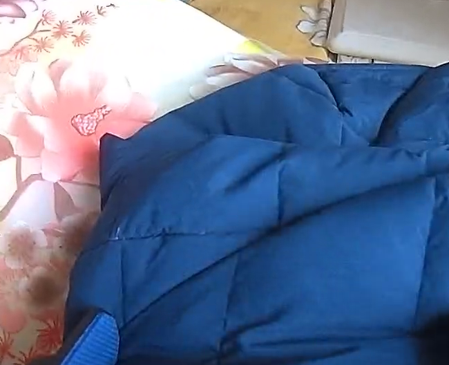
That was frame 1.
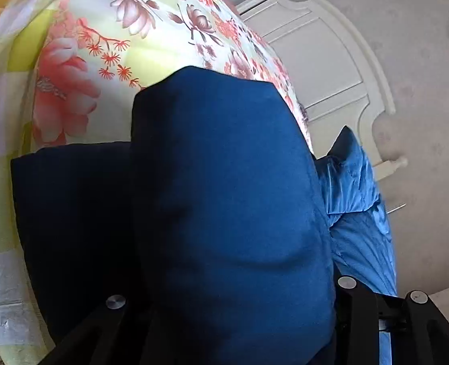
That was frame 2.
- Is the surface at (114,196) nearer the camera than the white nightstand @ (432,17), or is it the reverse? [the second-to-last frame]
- The surface at (114,196).
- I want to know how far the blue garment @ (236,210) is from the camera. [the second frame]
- 6.9 cm.
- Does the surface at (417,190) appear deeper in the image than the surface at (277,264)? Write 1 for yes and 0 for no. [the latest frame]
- 1
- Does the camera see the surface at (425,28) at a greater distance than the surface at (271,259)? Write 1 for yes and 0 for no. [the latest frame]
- 1
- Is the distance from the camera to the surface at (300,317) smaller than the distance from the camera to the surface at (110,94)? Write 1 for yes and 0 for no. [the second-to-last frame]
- 1
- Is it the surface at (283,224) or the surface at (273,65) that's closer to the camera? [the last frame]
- The surface at (283,224).
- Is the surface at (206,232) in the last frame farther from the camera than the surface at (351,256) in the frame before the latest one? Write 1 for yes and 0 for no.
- 0
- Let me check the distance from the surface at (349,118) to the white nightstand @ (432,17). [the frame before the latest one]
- 55.7 cm.
